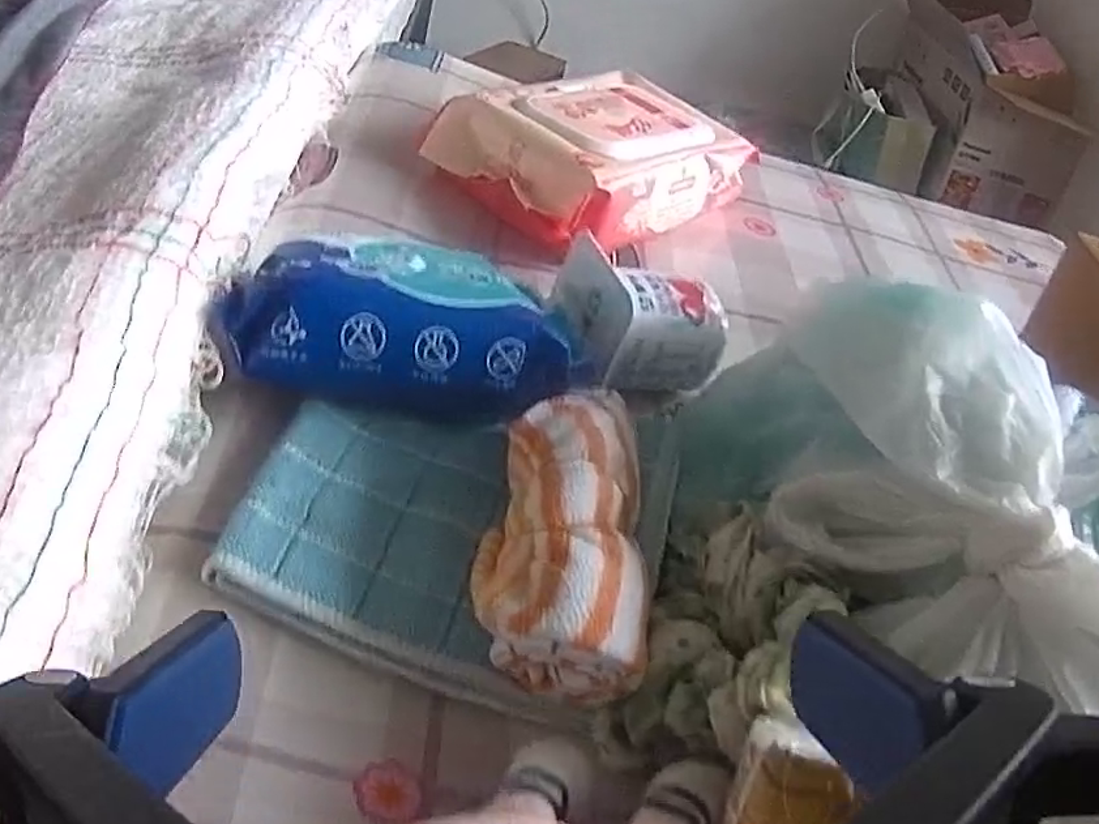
Question: With the gripper camera fixed, should the pale plastic bag located at x=911, y=408 be shifted right or left to centre it horizontally?
Answer: left

Question: Moving the folded teal towel located at x=363, y=538 horizontally to reach the pale plastic bag located at x=911, y=408: right or left?
Answer: right

Question: From the camera's view, to reach the folded teal towel located at x=363, y=538, which way must the red wipes pack located at x=585, y=153 travel horizontally?
Answer: left

Question: Is the width of the orange-striped rolled cloth located at x=572, y=551 under 4 inches?
Answer: yes

Question: The pale plastic bag located at x=911, y=408 needs to end up where the yellow bottle located at x=781, y=799 is; how far left/right, up/down and forward/back should it go by the camera's axes?
Answer: 2.4 inches to the left, 3.8 inches down and 2.8 inches back

Question: Against the yellow bottle, is the red wipes pack located at x=585, y=153 farther from or nearer to the camera? Reply farther or closer.
Answer: farther

Question: Tell me whether the small white packet is left or right of the blue wipes pack located at x=389, y=342 in the image.
Answer: right

